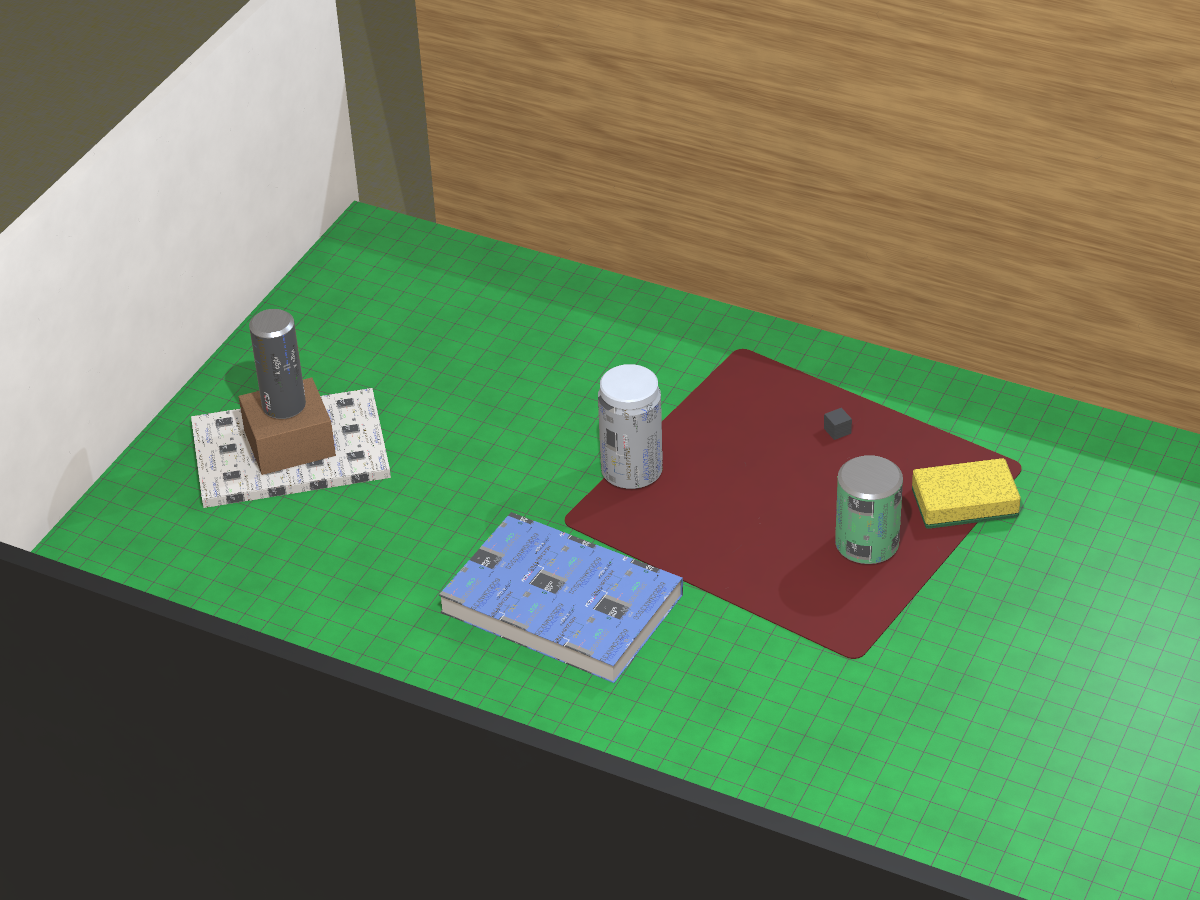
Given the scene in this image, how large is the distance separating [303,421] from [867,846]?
1.15 m

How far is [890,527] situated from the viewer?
2.97 m

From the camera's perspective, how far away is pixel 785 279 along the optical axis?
11.892 feet

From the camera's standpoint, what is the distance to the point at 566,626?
9.533 ft

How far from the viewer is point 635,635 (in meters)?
2.89

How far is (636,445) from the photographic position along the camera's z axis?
3.06 metres

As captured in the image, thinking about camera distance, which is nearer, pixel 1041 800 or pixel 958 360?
pixel 1041 800

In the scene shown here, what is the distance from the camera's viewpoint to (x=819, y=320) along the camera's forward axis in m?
3.64

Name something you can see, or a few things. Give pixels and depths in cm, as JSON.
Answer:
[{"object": "jar", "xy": [630, 426], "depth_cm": 303.5}, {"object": "sponge", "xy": [965, 493], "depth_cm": 303.8}]

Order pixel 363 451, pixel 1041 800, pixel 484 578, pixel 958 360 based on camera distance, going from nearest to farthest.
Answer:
pixel 1041 800 → pixel 484 578 → pixel 363 451 → pixel 958 360

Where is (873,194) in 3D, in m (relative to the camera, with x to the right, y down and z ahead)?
(0.365, -0.341, 3.459)

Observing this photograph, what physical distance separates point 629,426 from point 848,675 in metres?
0.40

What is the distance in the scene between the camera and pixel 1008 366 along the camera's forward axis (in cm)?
354.0

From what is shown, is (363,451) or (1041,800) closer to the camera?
(1041,800)

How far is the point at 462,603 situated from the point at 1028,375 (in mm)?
989

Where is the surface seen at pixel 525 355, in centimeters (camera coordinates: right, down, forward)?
(-9.5, -12.1, 330.6)

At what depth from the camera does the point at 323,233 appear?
3513 mm

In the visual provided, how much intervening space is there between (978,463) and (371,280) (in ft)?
2.84
